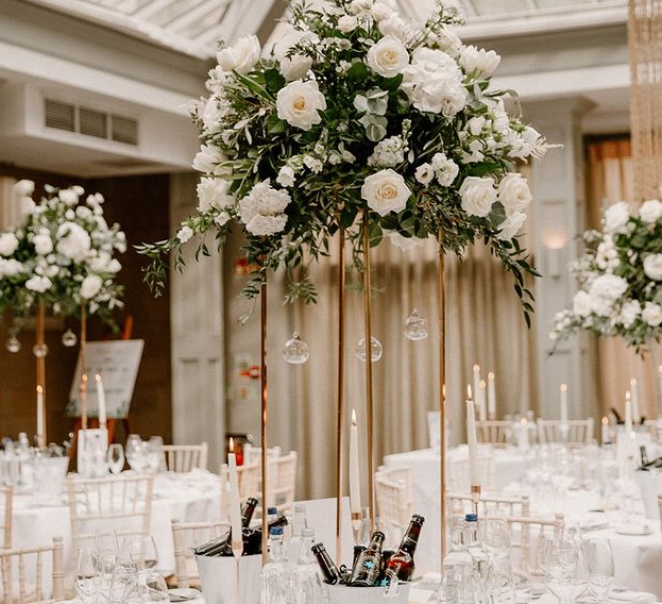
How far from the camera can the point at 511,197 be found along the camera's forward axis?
2461 millimetres

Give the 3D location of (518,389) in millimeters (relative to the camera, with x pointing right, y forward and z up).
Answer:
(1694, 9946, -794)

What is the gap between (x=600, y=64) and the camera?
8.85 metres

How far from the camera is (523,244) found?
9.83 meters

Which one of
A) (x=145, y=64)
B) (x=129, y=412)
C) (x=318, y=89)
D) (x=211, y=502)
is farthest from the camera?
(x=129, y=412)

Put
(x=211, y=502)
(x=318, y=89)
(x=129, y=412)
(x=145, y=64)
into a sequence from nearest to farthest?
(x=318, y=89), (x=211, y=502), (x=145, y=64), (x=129, y=412)

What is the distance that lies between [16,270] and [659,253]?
3.80 metres

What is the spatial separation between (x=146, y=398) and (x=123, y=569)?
9.24 meters

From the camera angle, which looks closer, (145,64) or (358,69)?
(358,69)

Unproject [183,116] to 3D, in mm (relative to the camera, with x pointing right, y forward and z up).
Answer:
(-1281, 9584, 1608)

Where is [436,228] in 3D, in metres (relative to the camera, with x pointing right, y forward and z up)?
(0.25, 2.60, 0.17)

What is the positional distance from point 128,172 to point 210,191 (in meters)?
8.03

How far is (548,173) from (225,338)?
3525 mm

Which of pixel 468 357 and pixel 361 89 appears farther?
pixel 468 357

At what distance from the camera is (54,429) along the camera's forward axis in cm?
1118

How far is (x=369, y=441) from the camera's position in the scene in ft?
8.80

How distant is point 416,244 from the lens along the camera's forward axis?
2737mm

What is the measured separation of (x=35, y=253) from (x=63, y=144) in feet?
6.23

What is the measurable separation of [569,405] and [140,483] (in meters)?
4.20

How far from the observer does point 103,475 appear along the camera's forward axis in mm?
6122

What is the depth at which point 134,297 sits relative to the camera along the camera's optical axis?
11.5 m

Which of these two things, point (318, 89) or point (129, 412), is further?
point (129, 412)

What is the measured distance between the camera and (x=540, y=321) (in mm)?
9586
